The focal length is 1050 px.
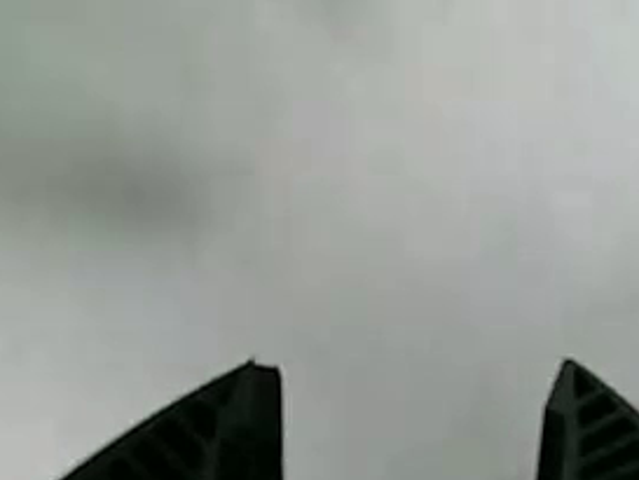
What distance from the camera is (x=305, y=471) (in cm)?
18.9

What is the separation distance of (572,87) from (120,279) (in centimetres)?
7.6

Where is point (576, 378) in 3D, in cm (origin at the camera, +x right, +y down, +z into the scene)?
(3.1, 1.7, 12.8)

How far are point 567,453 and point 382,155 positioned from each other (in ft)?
0.204

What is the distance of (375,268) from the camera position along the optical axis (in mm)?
170

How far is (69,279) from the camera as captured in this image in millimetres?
169

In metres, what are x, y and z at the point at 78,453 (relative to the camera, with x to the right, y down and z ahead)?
(-0.042, 0.037, 0.185)

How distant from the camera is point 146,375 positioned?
178 millimetres

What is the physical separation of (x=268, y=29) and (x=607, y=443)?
75 mm

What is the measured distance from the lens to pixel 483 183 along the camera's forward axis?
0.163 meters

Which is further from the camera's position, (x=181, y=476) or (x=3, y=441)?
(x=3, y=441)

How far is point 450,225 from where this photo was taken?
6.55 inches

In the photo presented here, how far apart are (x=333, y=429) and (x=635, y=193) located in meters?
0.065

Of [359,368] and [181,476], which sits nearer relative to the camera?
[181,476]

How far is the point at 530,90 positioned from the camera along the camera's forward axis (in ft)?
0.513

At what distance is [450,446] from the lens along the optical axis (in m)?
0.187

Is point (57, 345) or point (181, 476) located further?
point (57, 345)

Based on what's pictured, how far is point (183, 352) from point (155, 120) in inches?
1.63

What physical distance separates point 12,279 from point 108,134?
30 mm

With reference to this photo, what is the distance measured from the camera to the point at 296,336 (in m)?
0.175

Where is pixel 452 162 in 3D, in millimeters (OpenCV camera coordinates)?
(20, -12, 162)
